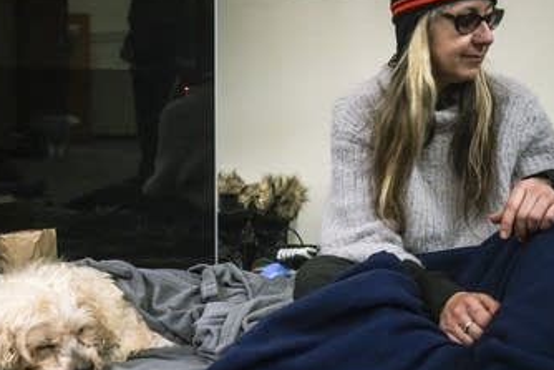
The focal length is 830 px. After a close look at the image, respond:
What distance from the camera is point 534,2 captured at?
3.03m

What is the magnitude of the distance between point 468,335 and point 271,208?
1919 mm

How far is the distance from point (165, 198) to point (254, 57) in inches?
37.0

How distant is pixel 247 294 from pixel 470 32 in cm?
83

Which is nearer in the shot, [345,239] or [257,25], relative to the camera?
[345,239]

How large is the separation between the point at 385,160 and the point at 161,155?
110cm

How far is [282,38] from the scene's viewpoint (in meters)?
3.27

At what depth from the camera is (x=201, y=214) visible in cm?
262

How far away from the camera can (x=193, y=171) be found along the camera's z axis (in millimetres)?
2606

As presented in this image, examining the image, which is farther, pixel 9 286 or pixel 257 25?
pixel 257 25

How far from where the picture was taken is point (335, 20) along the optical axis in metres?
3.21

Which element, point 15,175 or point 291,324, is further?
point 15,175

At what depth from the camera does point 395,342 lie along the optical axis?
115 cm

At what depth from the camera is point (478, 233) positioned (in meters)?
1.68

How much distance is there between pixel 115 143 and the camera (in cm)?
256

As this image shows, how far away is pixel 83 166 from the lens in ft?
8.23

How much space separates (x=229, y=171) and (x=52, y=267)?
1574 millimetres

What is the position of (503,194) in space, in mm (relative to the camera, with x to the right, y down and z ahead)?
(451, 20, 1647)

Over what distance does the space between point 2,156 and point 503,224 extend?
1.58 meters

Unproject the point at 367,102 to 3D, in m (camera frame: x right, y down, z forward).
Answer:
(0.19, -0.17, 1.72)

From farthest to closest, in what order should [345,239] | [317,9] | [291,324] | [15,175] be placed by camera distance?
[317,9], [15,175], [345,239], [291,324]

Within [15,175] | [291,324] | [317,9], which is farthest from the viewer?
[317,9]

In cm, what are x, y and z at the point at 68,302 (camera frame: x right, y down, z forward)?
(-42, 24, 167)
